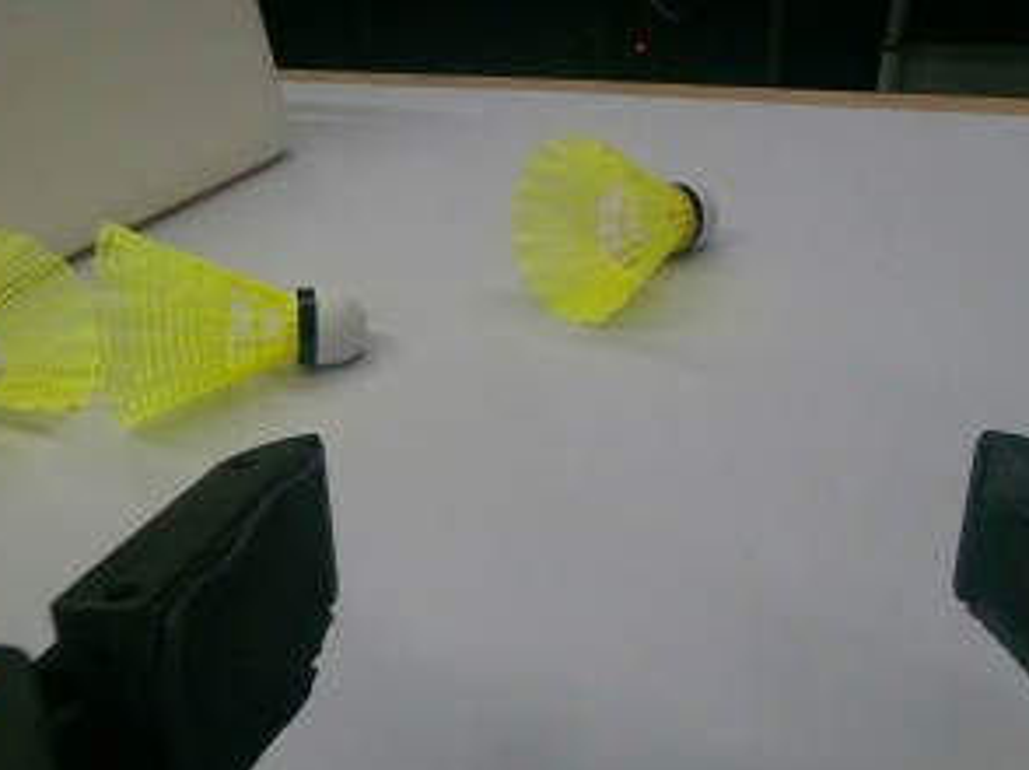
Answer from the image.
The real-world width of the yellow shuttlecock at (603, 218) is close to 0.058 meters.
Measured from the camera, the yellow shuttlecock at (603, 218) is 0.300 meters away.
